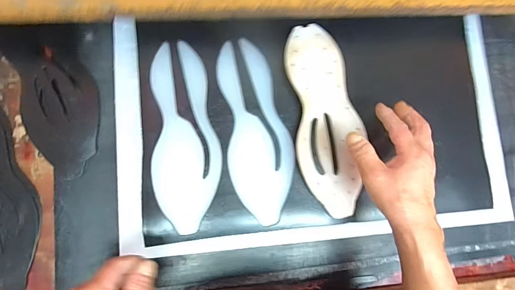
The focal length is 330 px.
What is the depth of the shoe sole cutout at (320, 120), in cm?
48.0
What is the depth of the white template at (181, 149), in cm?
47.4
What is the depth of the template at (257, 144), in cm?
48.6
